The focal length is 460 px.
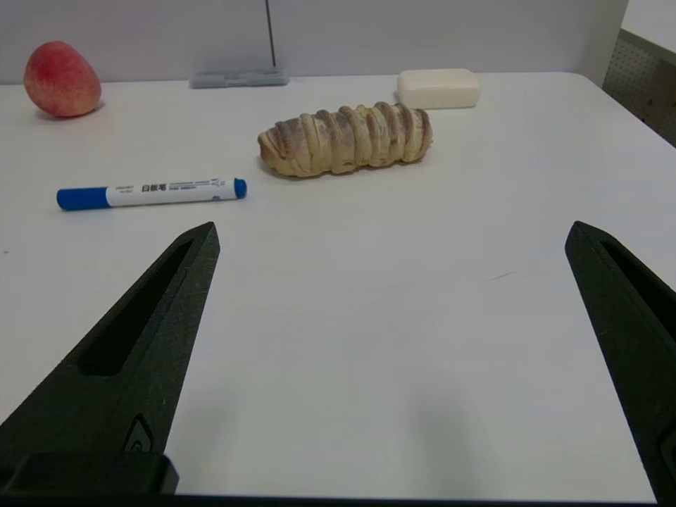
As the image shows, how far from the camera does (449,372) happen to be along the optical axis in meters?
0.242

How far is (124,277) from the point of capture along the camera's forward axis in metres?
0.309

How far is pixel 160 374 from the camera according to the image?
87 mm

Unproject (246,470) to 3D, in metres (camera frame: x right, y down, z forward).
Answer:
(-0.042, 0.098, 0.207)

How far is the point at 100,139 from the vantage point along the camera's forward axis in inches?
18.69

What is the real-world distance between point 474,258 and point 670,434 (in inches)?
9.32

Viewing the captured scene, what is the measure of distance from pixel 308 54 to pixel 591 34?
0.361 m

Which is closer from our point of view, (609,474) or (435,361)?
(609,474)

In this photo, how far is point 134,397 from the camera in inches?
2.98

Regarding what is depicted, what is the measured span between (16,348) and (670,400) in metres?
0.310

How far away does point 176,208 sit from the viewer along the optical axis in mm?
370

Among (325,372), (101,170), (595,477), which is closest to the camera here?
(595,477)

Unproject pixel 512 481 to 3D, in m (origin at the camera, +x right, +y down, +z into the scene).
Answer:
(0.077, 0.100, 0.197)

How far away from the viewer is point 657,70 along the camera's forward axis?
81.0 centimetres

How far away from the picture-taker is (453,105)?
50.2cm

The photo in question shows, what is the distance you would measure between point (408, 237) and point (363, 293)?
0.065 m

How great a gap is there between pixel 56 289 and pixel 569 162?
0.419 meters

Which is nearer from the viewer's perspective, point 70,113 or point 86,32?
point 70,113

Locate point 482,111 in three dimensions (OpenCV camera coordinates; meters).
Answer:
(0.158, -0.155, 0.493)

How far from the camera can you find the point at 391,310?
0.278 meters

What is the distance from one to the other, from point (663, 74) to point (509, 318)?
0.814 meters

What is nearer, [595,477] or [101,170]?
[595,477]

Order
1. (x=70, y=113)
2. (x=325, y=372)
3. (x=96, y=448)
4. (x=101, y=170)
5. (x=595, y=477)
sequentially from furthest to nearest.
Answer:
(x=70, y=113)
(x=101, y=170)
(x=325, y=372)
(x=595, y=477)
(x=96, y=448)
